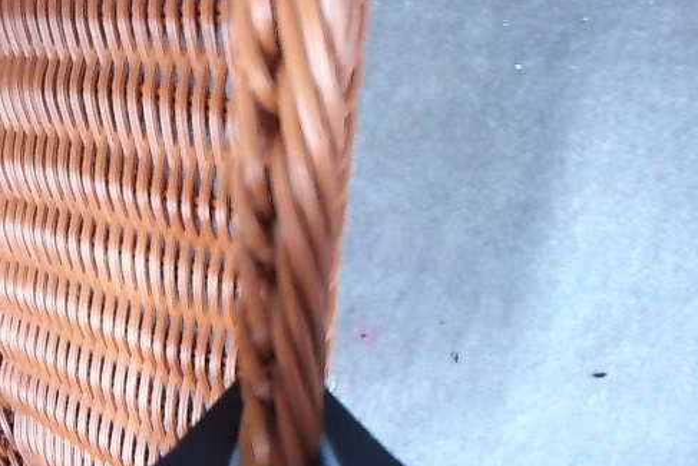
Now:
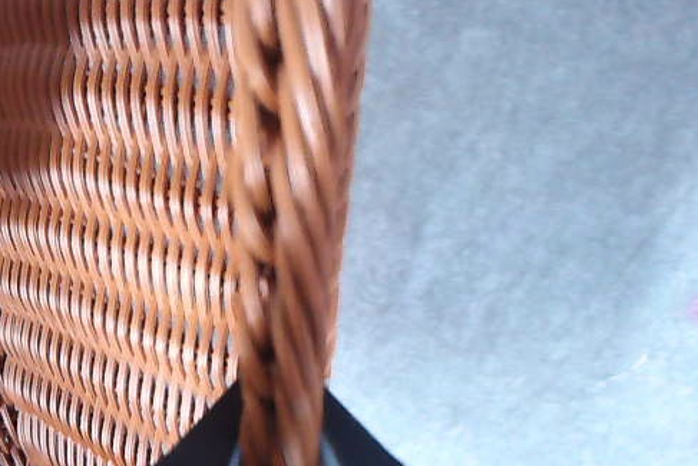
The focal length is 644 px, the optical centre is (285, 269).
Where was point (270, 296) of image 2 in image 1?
moved
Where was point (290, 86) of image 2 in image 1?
moved
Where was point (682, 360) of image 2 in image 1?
[365, 377]
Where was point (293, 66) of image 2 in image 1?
moved
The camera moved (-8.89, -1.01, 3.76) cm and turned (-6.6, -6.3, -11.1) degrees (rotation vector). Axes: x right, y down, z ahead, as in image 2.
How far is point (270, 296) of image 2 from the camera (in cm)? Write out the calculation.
In image 1: it moved, so can't triangulate
Depth by eye ≈ 9.9 cm
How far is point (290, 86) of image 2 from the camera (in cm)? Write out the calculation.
In image 1: it moved, so can't triangulate
Depth by eye ≈ 9.0 cm
